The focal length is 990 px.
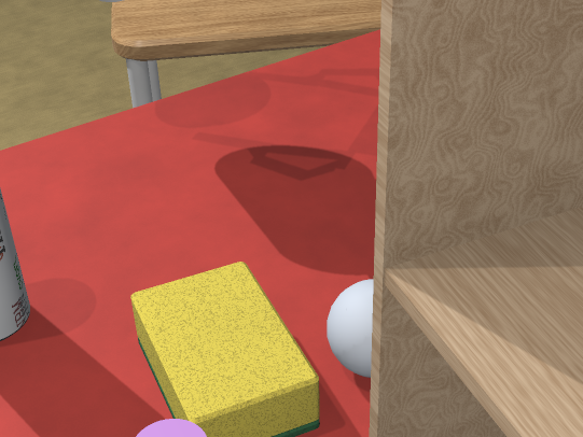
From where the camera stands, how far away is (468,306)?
352 millimetres

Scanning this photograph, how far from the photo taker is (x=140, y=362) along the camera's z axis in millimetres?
595

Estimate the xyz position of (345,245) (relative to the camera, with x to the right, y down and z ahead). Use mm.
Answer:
(37, 19, 678)

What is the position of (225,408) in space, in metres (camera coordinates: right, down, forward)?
(-0.034, 0.098, 0.510)

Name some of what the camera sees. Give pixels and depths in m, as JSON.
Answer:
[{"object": "sponge", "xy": [226, 361], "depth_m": 0.537}]

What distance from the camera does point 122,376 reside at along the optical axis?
586 millimetres

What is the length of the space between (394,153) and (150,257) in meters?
0.36

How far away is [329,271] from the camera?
65.7 centimetres

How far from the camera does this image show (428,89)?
331 mm

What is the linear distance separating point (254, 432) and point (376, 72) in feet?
1.42

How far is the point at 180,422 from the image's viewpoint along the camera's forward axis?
46.5cm

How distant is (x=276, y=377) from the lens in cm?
52.7

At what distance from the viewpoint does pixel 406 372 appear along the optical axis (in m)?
0.41

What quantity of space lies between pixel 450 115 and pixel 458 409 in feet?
0.52
